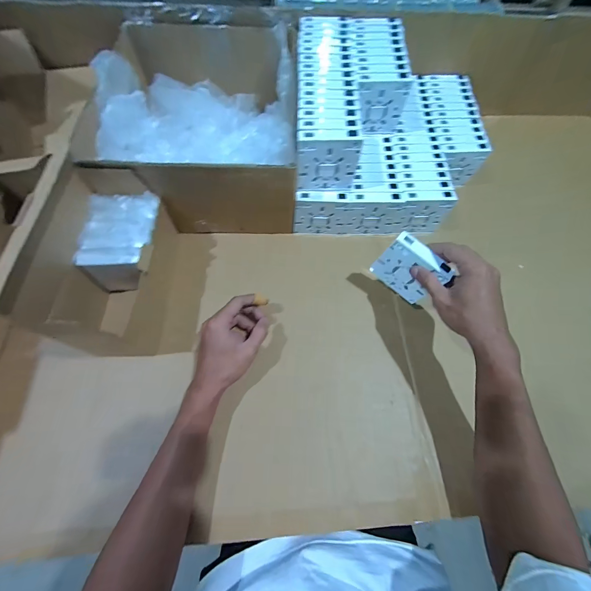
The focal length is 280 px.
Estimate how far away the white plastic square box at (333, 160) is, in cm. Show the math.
Edges: (296, 163), (358, 163)
Real span ~ 9.0 cm
Apparent span = 358 - 296 = 62 px
Depth = focal length * real span / apparent span = 280 * 9.0 / 62 = 40.6 cm
